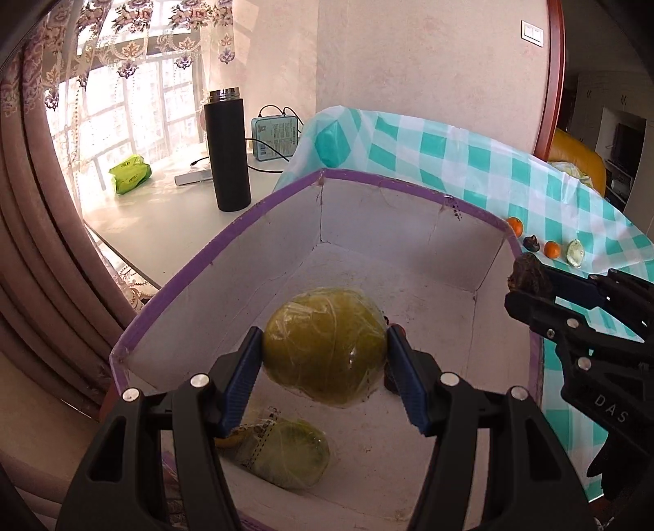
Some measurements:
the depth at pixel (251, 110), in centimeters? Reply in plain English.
Pixel (251, 110) lies at roughly 80.7 centimeters from the camera.

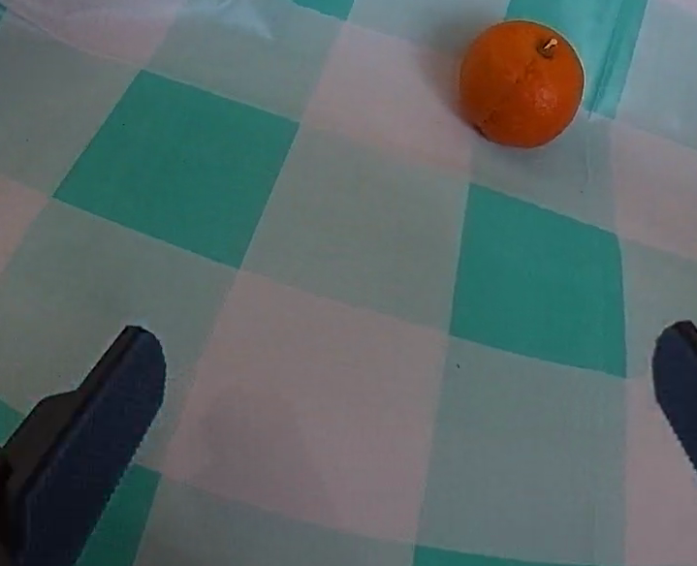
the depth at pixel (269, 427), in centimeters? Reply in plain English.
Pixel (269, 427) lies at roughly 13.5 centimeters from the camera.

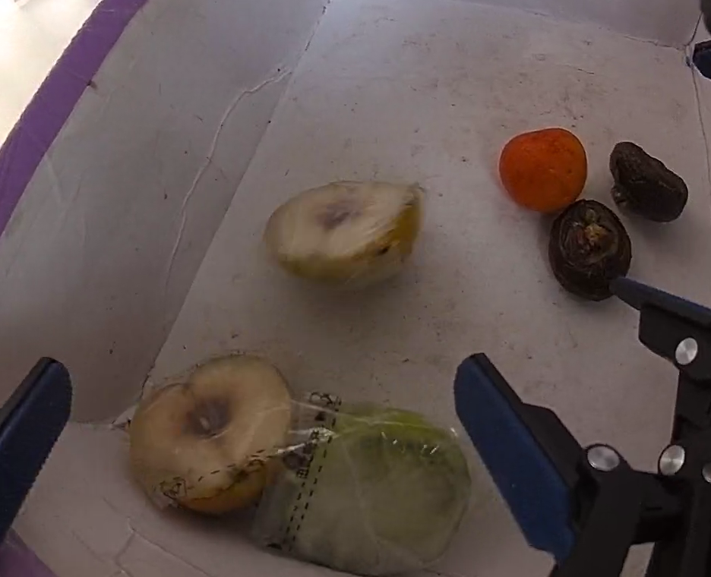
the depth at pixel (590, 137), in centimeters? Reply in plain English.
Pixel (590, 137) lies at roughly 20.6 centimeters from the camera.

